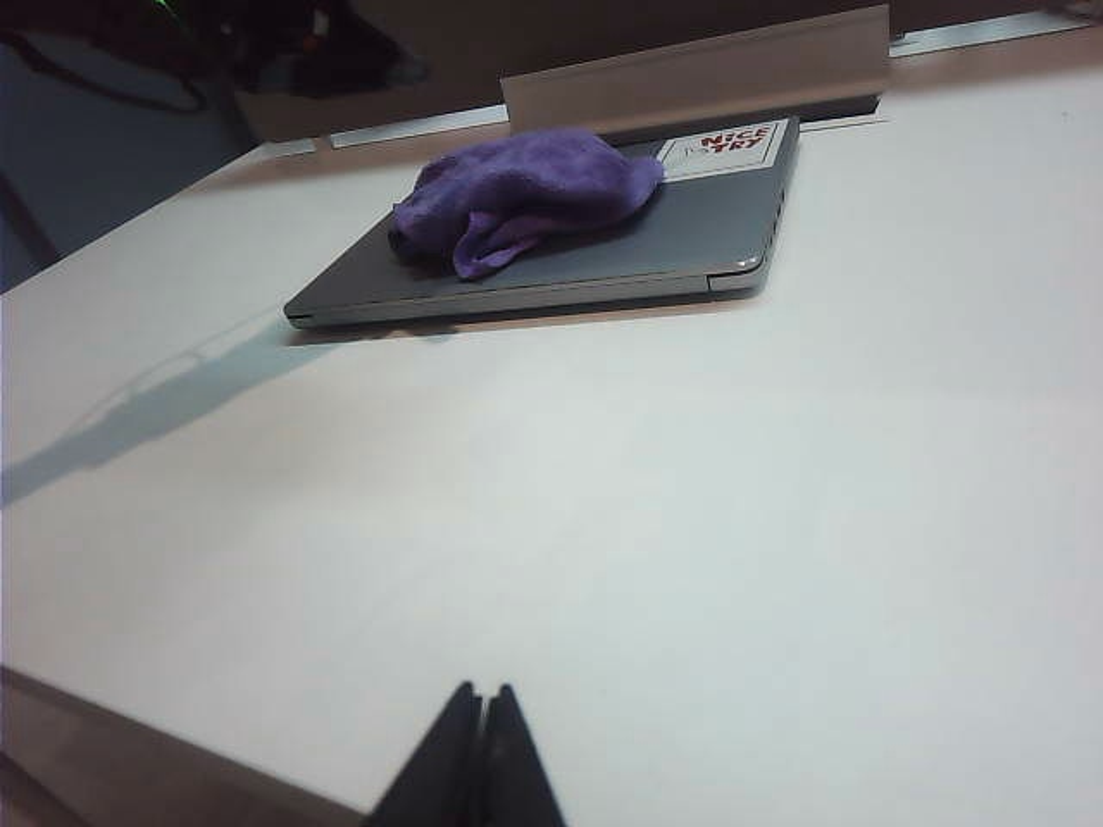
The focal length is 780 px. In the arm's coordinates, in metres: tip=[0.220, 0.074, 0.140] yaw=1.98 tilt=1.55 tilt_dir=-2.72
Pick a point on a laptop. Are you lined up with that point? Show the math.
Laptop: pixel (690, 240)
Spot straight below the gripper: below the image
Offset right in the image ≈ 0.052 m
Offset up in the image ≈ 0.377 m
Image right, in the arm's axes = (cos(yaw), sin(yaw)) = (cos(1.98), sin(1.98)) = (-0.398, 0.917)
Image up, in the arm's axes = (-sin(yaw), cos(yaw)) = (-0.917, -0.398)
Move = offset right × image right + offset up × image up = 0.052 × (-0.398, 0.917) + 0.377 × (-0.917, -0.398) = (-0.366, -0.102) m
Goal = tip + move = (0.220, 0.074) + (-0.366, -0.102) = (-0.146, -0.028) m
Distance to move = √((-0.366)² + (-0.102)²) = 0.380 m
Lined up (within 0.02 m)? 0.380 ≥ 0.02, so no
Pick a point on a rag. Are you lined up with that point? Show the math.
Rag: pixel (517, 195)
Spot straight below the gripper: below the image
Offset right in the image ≈ -0.043 m
Offset up in the image ≈ 0.418 m
Image right, in the arm's axes = (cos(yaw), sin(yaw)) = (cos(1.98), sin(1.98)) = (-0.398, 0.917)
Image up, in the arm's axes = (-sin(yaw), cos(yaw)) = (-0.917, -0.398)
Move = offset right × image right + offset up × image up = -0.043 × (-0.398, 0.917) + 0.418 × (-0.917, -0.398) = (-0.366, -0.206) m
Goal = tip + move = (0.220, 0.074) + (-0.366, -0.206) = (-0.146, -0.132) m
Distance to move = √((-0.366)² + (-0.206)²) = 0.420 m
Lined up (within 0.02 m)? 0.420 ≥ 0.02, so no
